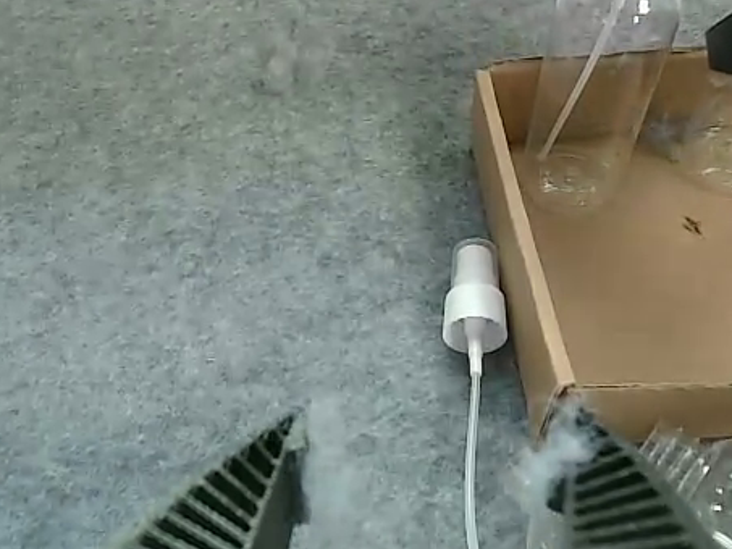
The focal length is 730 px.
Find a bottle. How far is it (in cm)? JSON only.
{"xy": [619, 4], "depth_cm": 23.6}
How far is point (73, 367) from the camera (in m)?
0.273
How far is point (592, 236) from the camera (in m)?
0.293
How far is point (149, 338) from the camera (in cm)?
27.9
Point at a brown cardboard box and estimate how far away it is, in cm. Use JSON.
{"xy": [713, 330], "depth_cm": 26.7}
